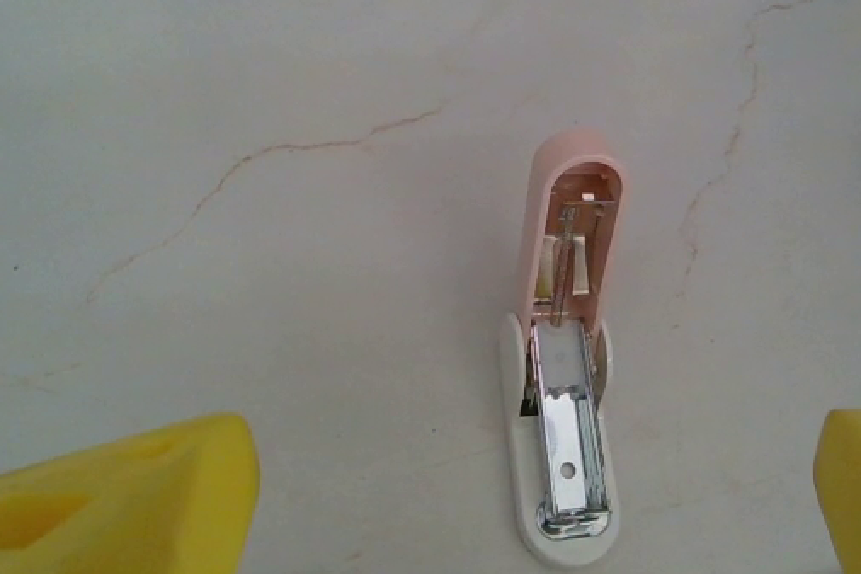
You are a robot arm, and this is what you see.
Q: What side-to-side motion aligns the claw with the opened stapler at pixel x=567, y=385 (cm)? Tell me briefly.
A: Best guess: 0.9 cm right.
Q: How far must the end effector move forward until its tips are level with the opened stapler at pixel x=567, y=385 (cm)? Tell me briefly.
A: 7.4 cm in the pointing direction.
